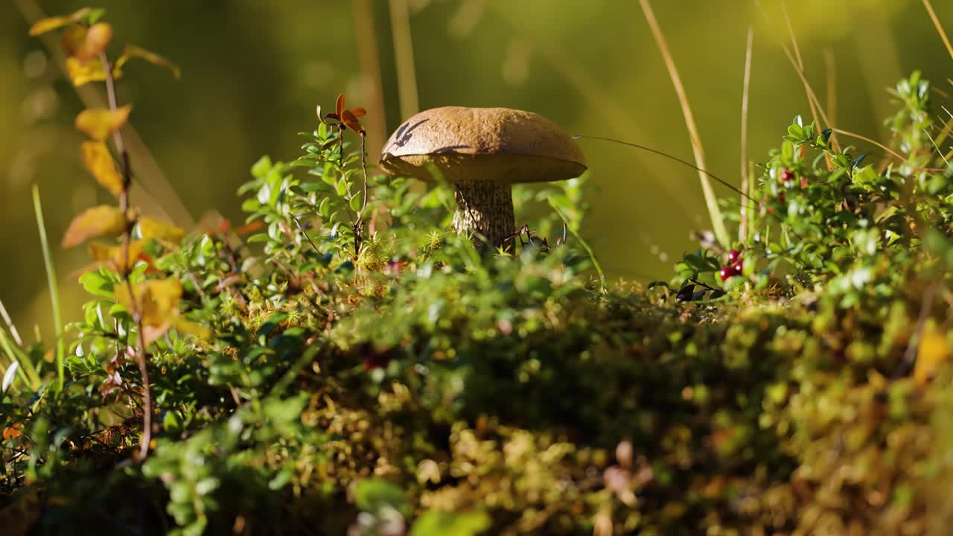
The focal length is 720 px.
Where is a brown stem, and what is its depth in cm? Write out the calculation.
Position in the image: (125, 271)
Endpoints: (102, 53), (148, 454)
Size in the image = √((148 − 102)² + (454 − 53)²) = 404 px
Actual size ≈ 16.0 cm
Distance from the camera = focal length × actual size / size in the image = 720 × 16.0 / 404 = 28.5 cm
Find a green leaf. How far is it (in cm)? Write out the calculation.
Position in the image: (451, 523)
Endpoints: (411, 528), (490, 522)
Size in the image = √((490 − 411)² + (528 − 522)²) = 79 px
Actual size ≈ 2.3 cm
Distance from the camera = focal length × actual size / size in the image = 720 × 2.3 / 79 = 21.0 cm
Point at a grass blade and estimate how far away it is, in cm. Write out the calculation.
Position in the image: (53, 287)
Endpoints: (37, 186), (62, 390)
Size in the image = √((62 − 37)² + (390 − 186)²) = 206 px
Actual size ≈ 9.8 cm
Distance from the camera = focal length × actual size / size in the image = 720 × 9.8 / 206 = 34.3 cm
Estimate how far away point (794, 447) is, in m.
0.24
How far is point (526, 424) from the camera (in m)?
0.26
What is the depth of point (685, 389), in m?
0.26
